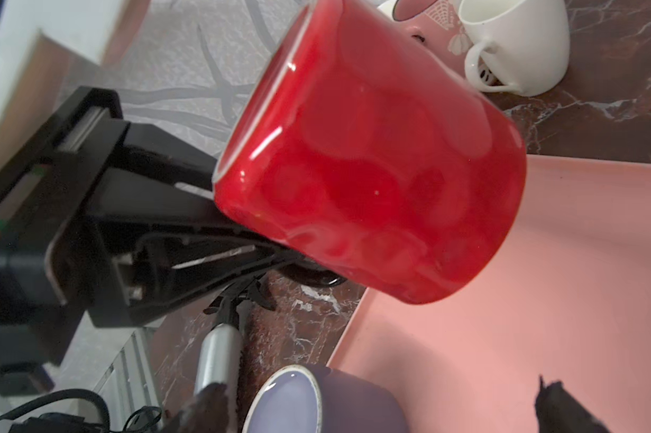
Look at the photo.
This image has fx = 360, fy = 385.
In the gripper's forward direction, the gap from the tips to the mug near column 372, row 161 measures 0.034 metres.
In the gripper's forward direction, the gap from the tips to the tray near column 624, row 316 measures 0.102 metres.
The lateral shift required before the jaws line up with the tray near column 624, row 316 is 0.155 metres to the right.
The sideways and vertical offset from the gripper's axis to the mug near column 372, row 161 is 0.000 metres to the left and 0.050 metres up.
